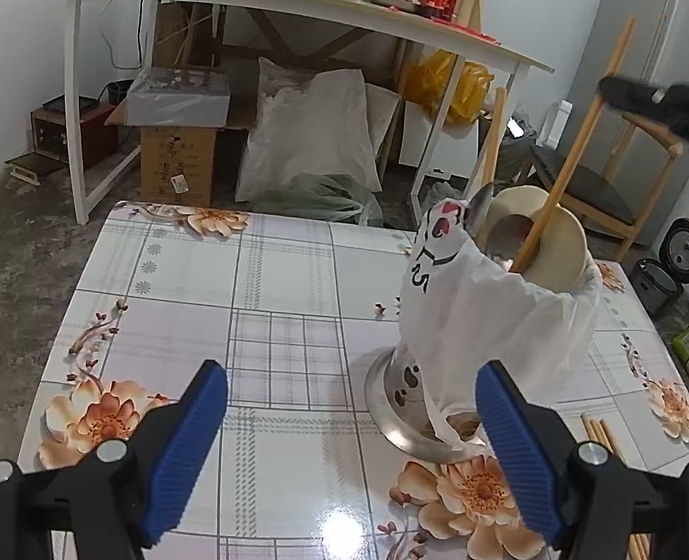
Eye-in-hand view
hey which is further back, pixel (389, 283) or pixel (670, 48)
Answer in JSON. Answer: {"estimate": "pixel (670, 48)"}
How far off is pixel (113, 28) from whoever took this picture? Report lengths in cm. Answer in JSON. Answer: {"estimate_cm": 154.3}
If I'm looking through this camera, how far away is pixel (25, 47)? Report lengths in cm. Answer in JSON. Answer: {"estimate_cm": 105.2}
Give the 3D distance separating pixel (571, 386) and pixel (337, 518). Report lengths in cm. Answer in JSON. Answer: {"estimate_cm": 27.5}
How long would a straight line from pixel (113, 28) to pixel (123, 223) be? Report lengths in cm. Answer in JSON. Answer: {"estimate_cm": 187.1}
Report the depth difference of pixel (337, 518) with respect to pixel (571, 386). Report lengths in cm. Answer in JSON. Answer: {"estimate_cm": -13.5}
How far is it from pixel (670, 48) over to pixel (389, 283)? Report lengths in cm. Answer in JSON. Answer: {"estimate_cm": 190.1}
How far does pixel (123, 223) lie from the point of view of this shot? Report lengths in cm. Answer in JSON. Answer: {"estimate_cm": 39.1}
